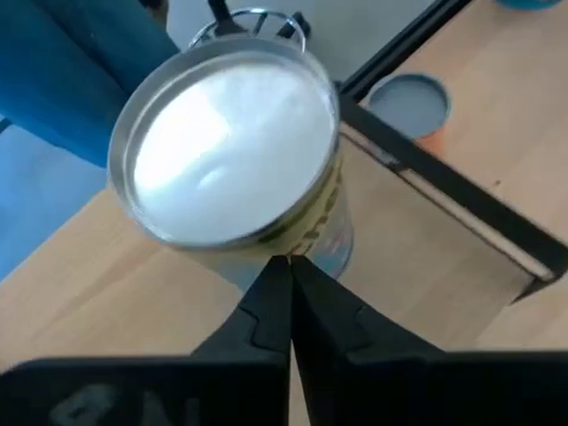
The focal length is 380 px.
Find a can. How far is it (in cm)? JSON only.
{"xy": [224, 167], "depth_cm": 10.6}
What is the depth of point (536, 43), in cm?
35.1
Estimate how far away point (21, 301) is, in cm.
22.5
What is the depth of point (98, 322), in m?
0.205
